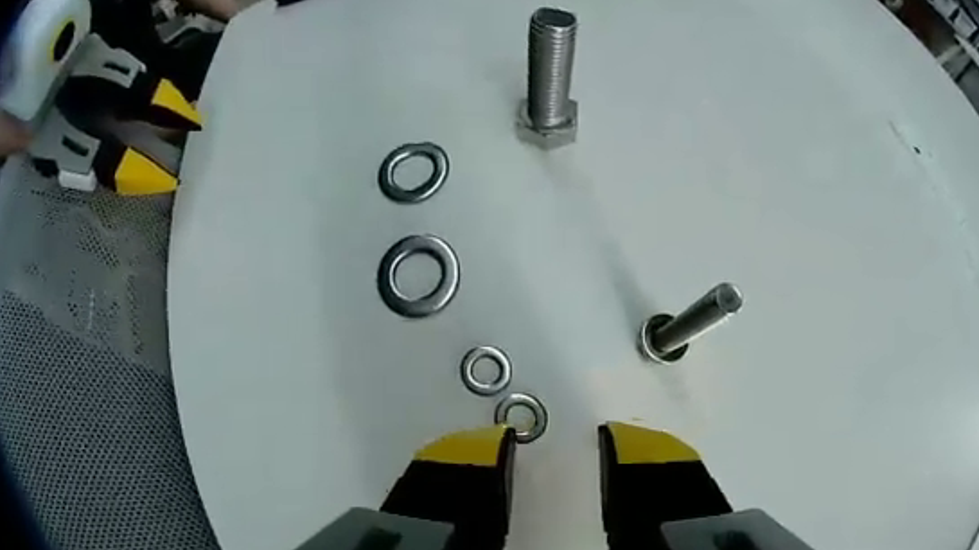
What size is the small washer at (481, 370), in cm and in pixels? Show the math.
Real size ≈ 1.9 cm
Opposite edges: (460, 370), (511, 370)
Size in the image = 511 - 460 = 51 px
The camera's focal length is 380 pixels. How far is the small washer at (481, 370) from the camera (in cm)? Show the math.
Distance = focal length * real size / size in the image = 380 * 1.9 / 51 = 14.2 cm
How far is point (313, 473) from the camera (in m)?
0.117
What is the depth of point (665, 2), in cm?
25.4
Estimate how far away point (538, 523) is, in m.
0.116
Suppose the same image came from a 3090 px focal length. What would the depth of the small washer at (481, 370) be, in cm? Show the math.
Distance = focal length * real size / size in the image = 3090 * 1.9 / 51 = 115.1 cm
